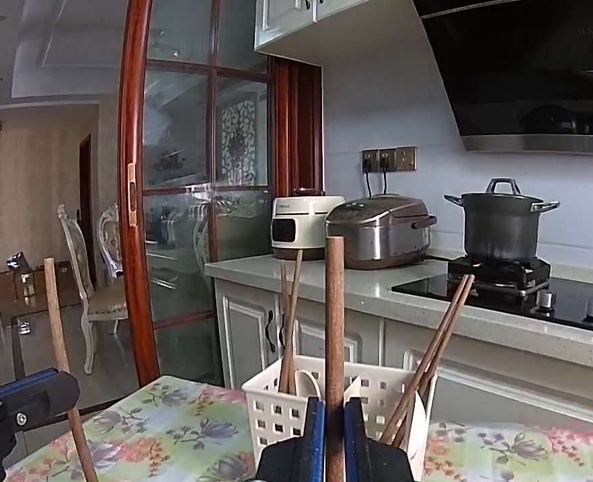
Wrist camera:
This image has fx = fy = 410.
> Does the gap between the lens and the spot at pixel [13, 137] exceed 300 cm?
Yes.
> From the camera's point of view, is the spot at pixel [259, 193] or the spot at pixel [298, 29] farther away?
The spot at pixel [259, 193].
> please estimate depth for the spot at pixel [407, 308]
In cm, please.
80 cm.
